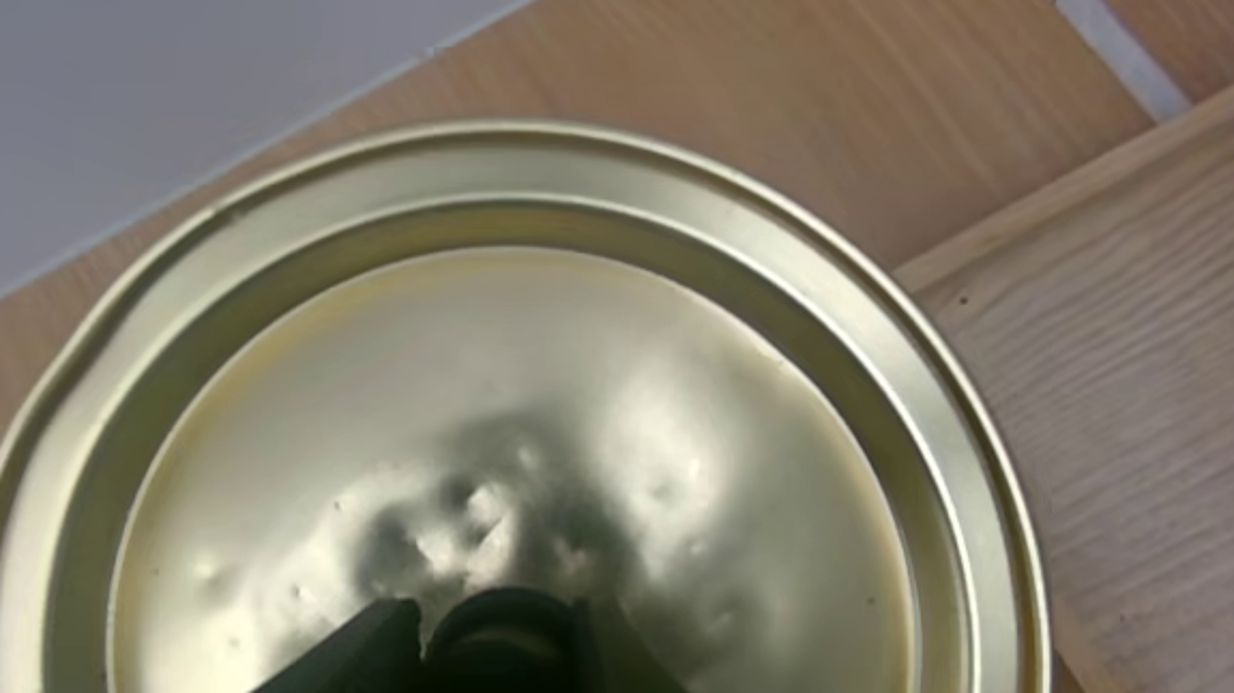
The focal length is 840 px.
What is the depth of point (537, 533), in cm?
14.9
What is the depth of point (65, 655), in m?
0.14
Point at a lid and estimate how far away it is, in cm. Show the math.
Pixel: (453, 361)
Edge pixels: (6, 442), (1034, 544)
Size in the image = sqrt((1034 - 6)^2 + (544 - 442)^2) = 1033 px
Actual size ≈ 16.9 cm
Depth = focal length * actual size / size in the image = 840 * 16.9 / 1033 = 13.7 cm
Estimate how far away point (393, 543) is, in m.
0.15
